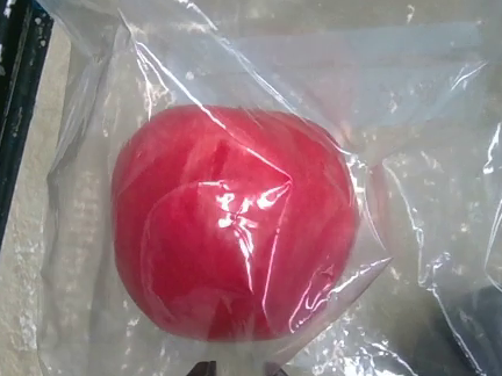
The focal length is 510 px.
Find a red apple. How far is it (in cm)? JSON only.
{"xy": [236, 215], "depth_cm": 13.2}
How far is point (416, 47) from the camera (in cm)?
20.0
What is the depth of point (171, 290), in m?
0.136
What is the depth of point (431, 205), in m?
0.199
